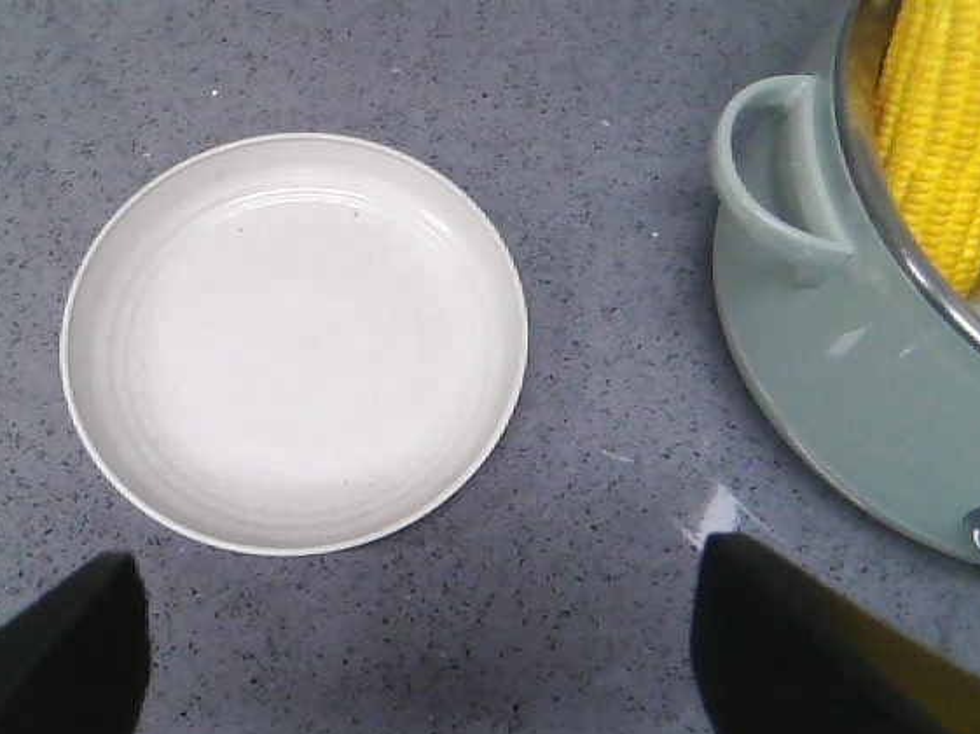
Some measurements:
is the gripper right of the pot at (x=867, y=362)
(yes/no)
No.
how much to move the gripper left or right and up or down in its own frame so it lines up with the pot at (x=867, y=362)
15.2 centimeters right / 2.9 centimeters down.
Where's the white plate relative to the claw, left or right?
Left.
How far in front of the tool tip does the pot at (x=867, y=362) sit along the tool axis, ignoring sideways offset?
17.0 centimeters.
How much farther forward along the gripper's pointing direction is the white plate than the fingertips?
26.9 centimeters.
